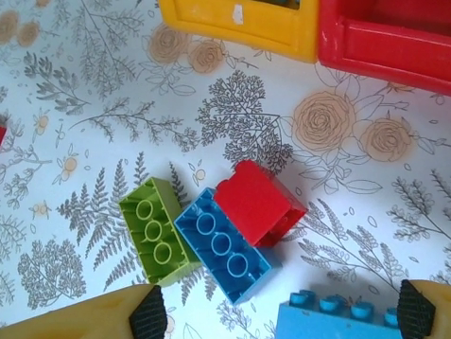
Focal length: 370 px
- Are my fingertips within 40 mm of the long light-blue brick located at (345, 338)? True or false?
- false
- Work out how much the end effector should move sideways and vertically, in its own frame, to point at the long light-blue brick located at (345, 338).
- right 31 mm, then down 77 mm
